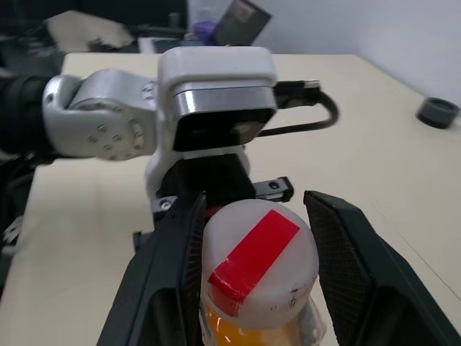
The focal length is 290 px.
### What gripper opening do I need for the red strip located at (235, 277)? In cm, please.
~1.1cm

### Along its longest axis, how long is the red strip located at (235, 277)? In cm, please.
~3.4cm

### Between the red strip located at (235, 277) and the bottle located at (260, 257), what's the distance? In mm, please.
~9mm

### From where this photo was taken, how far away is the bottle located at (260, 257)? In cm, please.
~8.4cm

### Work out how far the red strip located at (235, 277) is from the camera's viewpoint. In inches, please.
~3.1in

